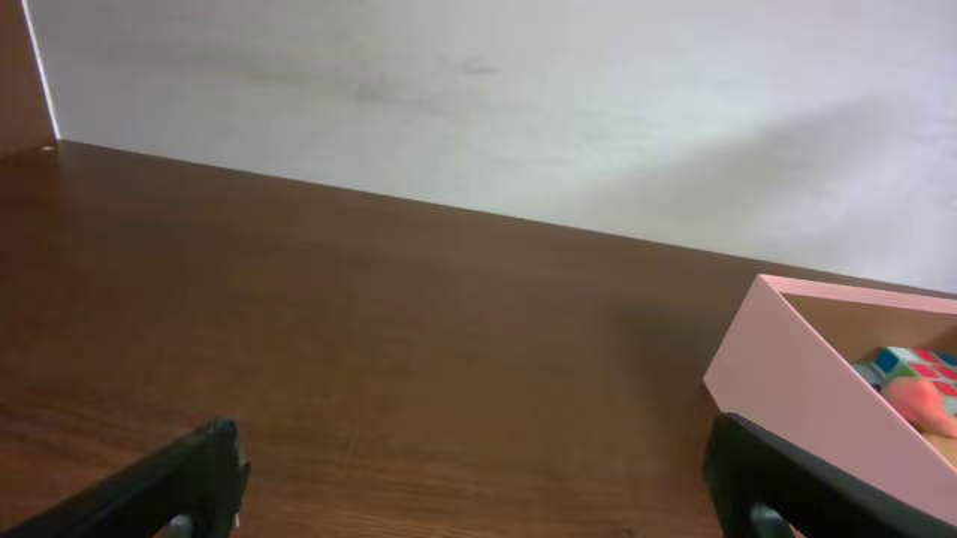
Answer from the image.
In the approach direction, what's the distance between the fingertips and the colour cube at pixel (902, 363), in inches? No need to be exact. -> approx. 9 in
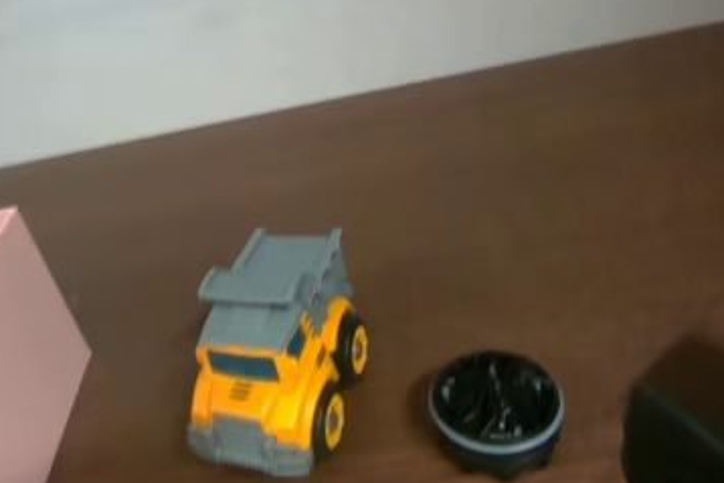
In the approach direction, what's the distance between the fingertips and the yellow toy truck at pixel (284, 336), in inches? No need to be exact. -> approx. 6 in
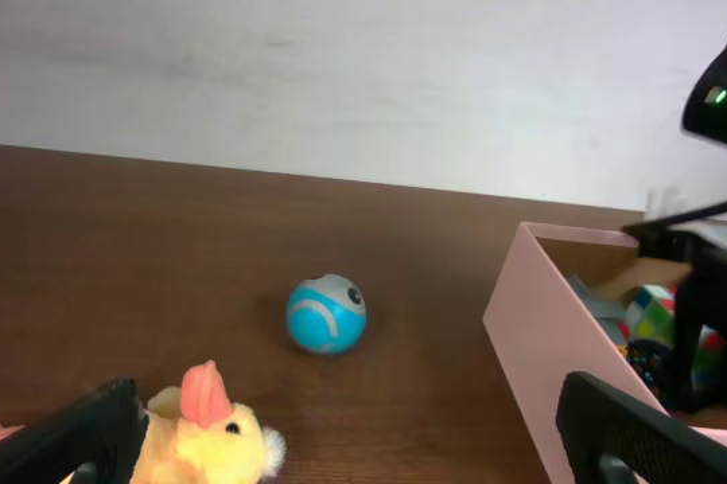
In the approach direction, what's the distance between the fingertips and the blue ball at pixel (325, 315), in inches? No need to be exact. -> approx. 7 in
